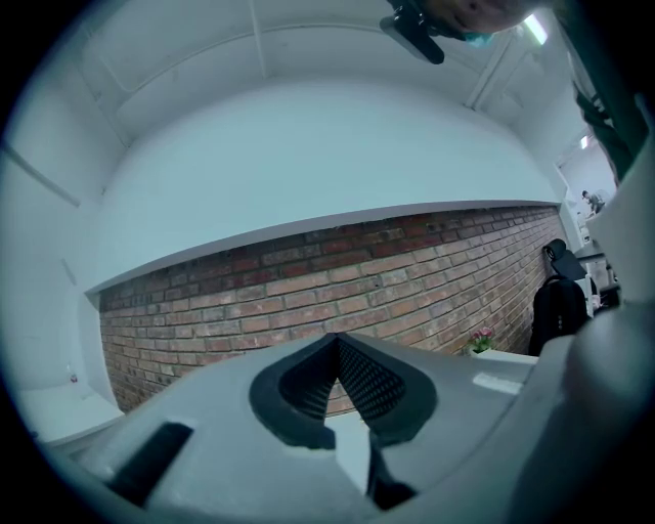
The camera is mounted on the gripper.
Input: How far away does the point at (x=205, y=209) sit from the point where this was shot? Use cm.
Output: roughly 46.2 cm
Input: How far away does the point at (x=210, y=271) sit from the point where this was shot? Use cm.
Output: roughly 54.8 cm
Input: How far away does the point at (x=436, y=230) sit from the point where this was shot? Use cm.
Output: roughly 63.4 cm
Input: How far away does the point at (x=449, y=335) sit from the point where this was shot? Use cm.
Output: roughly 51.0 cm
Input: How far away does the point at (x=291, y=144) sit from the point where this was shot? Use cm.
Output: roughly 55.0 cm
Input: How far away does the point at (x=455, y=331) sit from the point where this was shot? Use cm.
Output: roughly 51.4 cm
